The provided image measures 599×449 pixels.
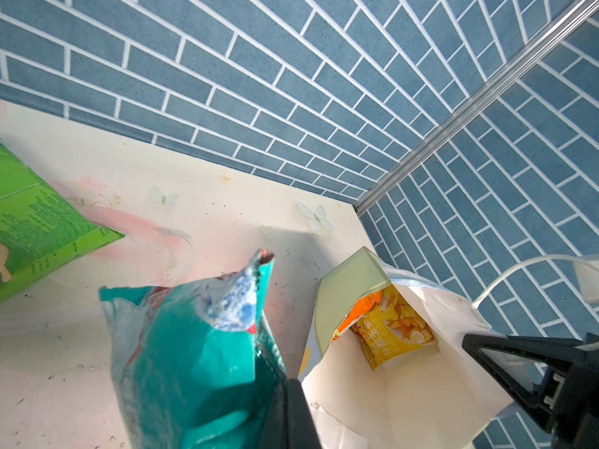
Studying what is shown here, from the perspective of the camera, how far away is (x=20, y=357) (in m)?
0.202

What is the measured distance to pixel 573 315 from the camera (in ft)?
1.698

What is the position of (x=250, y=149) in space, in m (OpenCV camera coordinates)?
(-0.109, -0.148, 0.548)

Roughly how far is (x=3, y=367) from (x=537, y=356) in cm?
45.3

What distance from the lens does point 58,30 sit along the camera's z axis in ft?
1.018

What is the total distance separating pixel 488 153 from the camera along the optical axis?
0.661 m

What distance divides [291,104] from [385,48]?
0.192m

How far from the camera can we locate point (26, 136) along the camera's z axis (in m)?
0.315

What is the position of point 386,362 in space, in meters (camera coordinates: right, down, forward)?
(0.152, 0.228, 0.436)

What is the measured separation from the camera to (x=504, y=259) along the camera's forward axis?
0.607m

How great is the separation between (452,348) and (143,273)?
1.231 feet

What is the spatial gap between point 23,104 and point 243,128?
12.52 inches

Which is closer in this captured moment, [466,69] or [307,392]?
[307,392]

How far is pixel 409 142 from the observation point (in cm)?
74.1

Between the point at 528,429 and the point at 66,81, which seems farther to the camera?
the point at 528,429

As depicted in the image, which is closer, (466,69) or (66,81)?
(66,81)

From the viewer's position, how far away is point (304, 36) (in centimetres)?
42.7

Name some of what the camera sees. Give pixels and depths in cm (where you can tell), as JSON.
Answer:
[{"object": "orange-yellow snack bag", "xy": [394, 330], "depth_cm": 42.0}, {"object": "paper bag", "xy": [413, 392]}, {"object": "teal candy packet", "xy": [188, 350]}]
